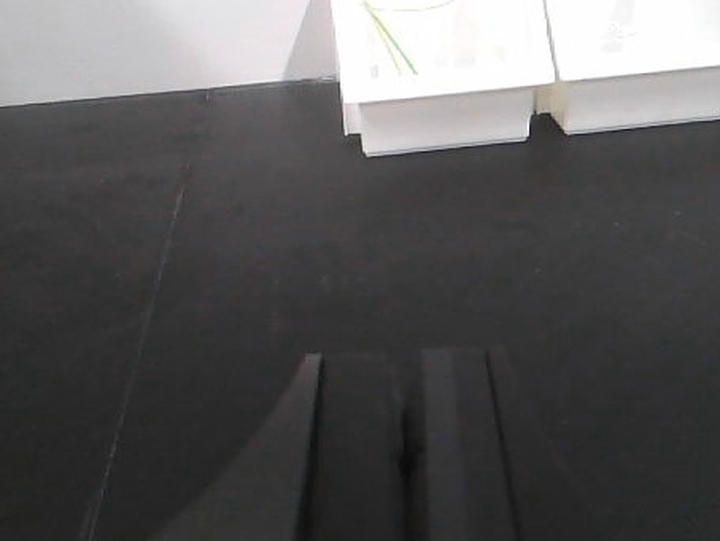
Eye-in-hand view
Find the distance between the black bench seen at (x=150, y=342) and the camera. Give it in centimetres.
42.5 centimetres
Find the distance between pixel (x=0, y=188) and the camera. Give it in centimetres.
60.8 centimetres
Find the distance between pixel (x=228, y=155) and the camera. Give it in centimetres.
63.0 centimetres
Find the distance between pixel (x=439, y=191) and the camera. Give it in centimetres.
54.3 centimetres
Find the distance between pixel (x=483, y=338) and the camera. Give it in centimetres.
40.1 centimetres
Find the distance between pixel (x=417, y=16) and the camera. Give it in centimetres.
74.4 centimetres
